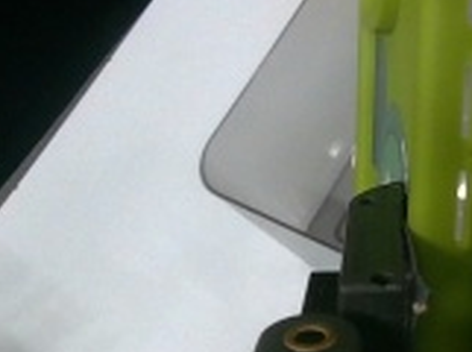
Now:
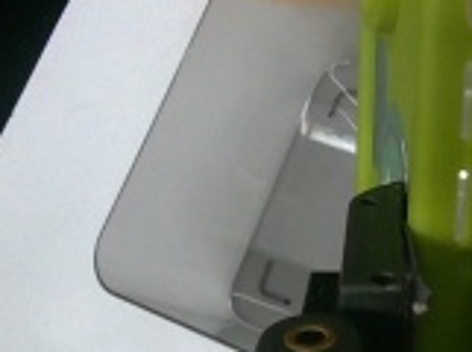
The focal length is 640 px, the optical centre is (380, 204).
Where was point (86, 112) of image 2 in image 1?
[185, 62]
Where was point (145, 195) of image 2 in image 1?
[256, 113]
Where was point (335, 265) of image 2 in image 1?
hidden
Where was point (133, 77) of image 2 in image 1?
[234, 35]
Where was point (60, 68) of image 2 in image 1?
[164, 22]
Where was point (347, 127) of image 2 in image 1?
hidden
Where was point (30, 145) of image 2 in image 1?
[126, 86]
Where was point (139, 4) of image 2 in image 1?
out of view
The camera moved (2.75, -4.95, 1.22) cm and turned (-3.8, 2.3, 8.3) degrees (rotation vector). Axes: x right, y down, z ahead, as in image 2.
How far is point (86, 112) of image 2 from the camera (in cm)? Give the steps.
In image 1: (185, 62)
Lens distortion: small
Corrected for the turn = (185, 62) rotated by (3.8, -2.3, -8.3) degrees = (131, 47)
Parallax in y = 47 - 112 = -65 px
Pixels from centre = 47 - 204 = -157 px
Depth = (focal length · move down - pixels from centre · move ahead) / parallax = (640 · (-4.95) - (-157) · 1.22) / (-65) = (-3168 - (-191.54)) / (-65) = -2976.46 / (-65) = 45.8 cm
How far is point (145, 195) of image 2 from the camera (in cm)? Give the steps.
In image 1: (256, 113)
Lens distortion: small
Corrected for the turn = (256, 113) rotated by (3.8, -2.3, -8.3) degrees = (212, 90)
Parallax in y = 90 - 195 = -105 px
Pixels from centre = 90 - 204 = -114 px
Depth = (focal length · move down - pixels from centre · move ahead) / parallax = (640 · (-4.95) - (-114) · 1.22) / (-105) = (-3168 - (-139.08)) / (-105) = -3028.92 / (-105) = 28.8 cm
